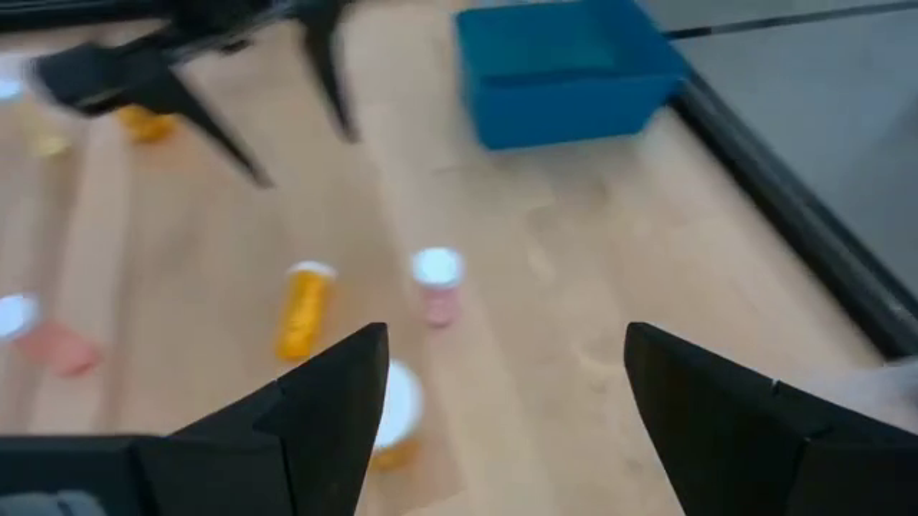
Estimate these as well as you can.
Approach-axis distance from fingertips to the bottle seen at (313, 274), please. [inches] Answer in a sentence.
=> That'd be 7.5 inches.
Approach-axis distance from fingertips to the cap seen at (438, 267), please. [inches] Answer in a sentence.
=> That'd be 6.1 inches.
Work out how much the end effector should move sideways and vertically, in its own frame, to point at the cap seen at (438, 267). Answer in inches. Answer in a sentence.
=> To line the gripper up with the cap seen at (438, 267) in its own frame, it should move 0.9 inches to the left and 1.7 inches down.
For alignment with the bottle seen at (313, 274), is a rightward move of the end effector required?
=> No
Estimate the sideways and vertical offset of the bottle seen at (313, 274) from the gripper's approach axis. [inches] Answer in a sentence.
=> Go 4.3 inches to the left and 2.4 inches down.
